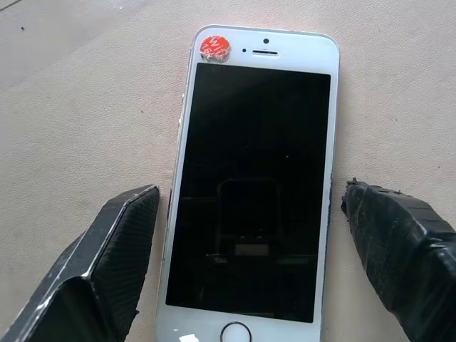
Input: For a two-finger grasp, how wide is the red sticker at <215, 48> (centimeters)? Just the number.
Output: 1.1
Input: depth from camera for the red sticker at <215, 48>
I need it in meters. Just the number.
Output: 0.104
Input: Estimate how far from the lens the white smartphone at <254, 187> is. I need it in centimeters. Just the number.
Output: 9.6
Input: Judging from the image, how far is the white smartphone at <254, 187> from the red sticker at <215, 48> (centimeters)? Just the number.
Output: 5.4
